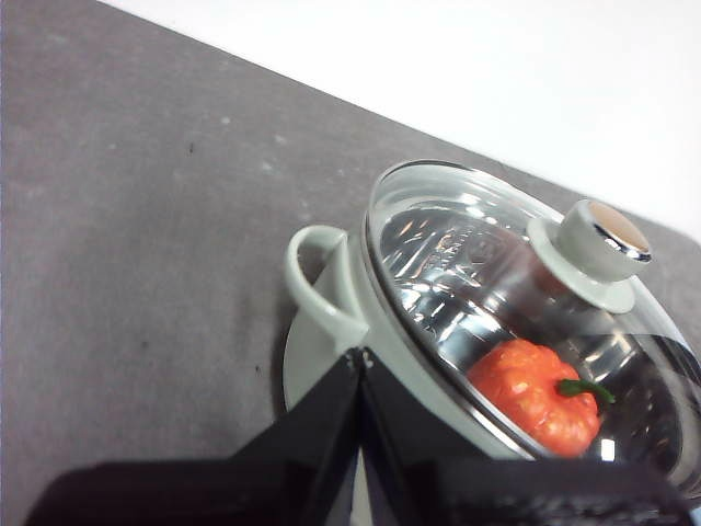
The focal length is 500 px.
[request] Measure the sideways offset of the lid knob at [592, 238] from the jaws. Answer in a sentence.
[reply] The arm's lateral step to align the jaws with the lid knob at [592, 238] is 11.7 centimetres to the right.
[request] Distance the end effector must still advance to draw level with the lid knob at [592, 238]? Answer in a sentence.
[reply] Along the gripper's pointing direction, the lid knob at [592, 238] lies ahead of the fingertips by 12.4 centimetres.
